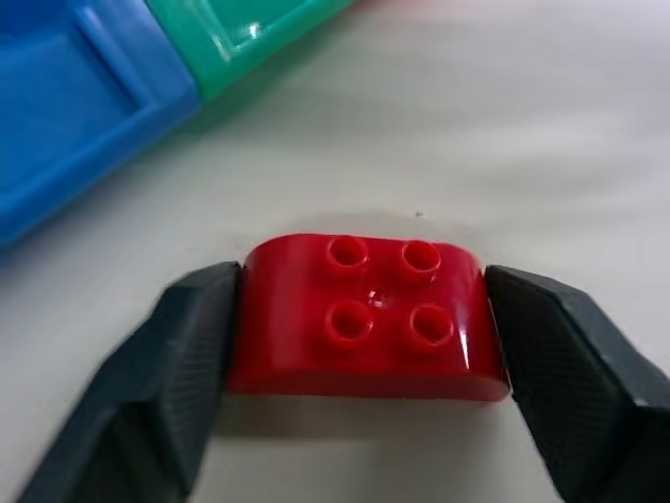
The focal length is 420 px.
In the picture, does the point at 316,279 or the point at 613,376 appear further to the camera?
the point at 316,279

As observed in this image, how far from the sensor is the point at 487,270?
10.1 centimetres

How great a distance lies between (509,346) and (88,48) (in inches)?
4.41

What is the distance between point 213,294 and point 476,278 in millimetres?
59

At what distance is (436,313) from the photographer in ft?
0.28

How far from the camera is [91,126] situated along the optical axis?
0.290 ft

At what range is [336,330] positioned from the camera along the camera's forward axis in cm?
8.0

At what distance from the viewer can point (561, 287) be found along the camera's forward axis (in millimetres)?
79

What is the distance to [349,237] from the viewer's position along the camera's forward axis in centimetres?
9.1

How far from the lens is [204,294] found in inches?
3.01

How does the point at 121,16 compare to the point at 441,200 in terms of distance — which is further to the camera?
the point at 441,200

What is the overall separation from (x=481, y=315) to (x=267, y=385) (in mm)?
48

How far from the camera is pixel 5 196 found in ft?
0.26

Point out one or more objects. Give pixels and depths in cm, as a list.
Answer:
- red block (367,316): 8.1 cm

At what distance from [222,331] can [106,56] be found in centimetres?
6.5

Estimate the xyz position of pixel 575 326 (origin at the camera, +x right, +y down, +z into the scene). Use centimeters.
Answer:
(4.0, 1.2, 6.7)

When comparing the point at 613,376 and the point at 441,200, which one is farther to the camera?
the point at 441,200

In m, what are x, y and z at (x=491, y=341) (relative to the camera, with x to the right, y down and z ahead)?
(0.034, 0.019, 0.089)
